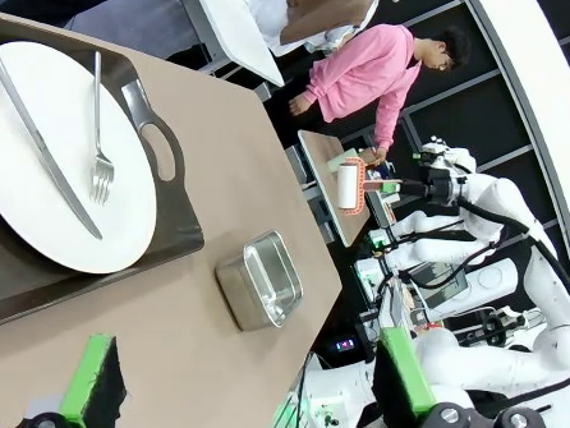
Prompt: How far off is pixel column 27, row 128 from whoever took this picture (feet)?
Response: 1.2 feet.

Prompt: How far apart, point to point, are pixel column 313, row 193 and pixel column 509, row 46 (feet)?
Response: 8.9 feet.

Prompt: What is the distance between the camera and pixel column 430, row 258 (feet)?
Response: 7.0 feet.

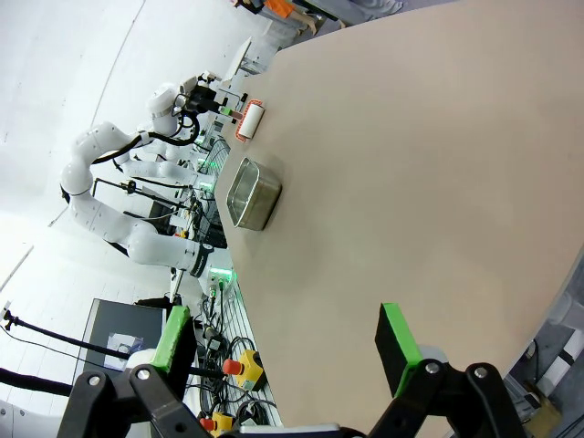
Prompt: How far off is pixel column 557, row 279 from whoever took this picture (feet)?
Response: 0.6 feet.

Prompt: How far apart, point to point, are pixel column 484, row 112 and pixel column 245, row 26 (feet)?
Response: 16.3 feet.

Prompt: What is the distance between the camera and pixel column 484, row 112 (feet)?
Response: 0.9 feet.

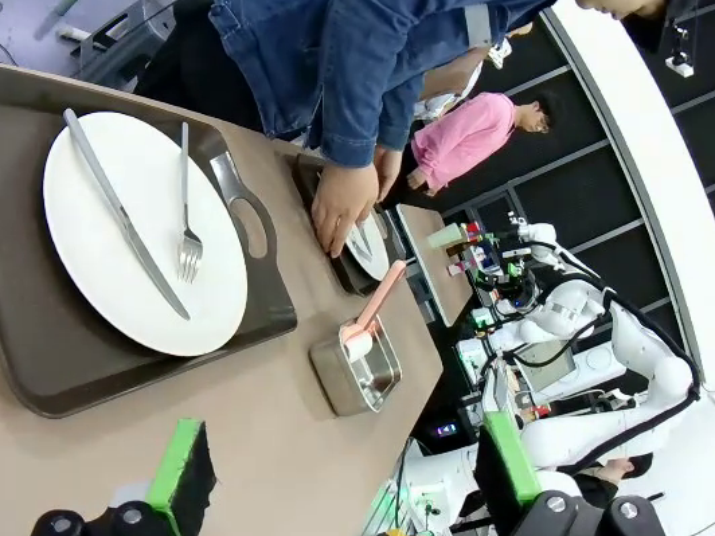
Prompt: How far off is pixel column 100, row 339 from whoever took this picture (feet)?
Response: 1.1 feet.

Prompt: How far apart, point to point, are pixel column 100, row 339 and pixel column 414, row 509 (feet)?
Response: 3.0 feet.

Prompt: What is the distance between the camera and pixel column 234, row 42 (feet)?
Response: 2.3 feet.

